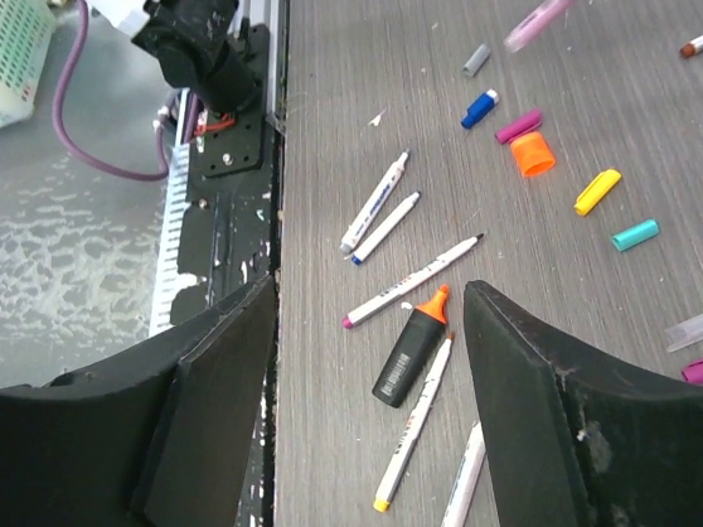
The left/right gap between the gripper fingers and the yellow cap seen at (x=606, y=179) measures 18.1 centimeters to the right.
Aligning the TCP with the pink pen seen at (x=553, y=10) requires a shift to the right.
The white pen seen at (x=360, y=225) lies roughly 28.8 centimeters from the fingertips.
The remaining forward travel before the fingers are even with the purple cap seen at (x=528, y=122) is 25.9 centimeters.
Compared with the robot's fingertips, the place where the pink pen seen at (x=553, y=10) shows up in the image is higher.
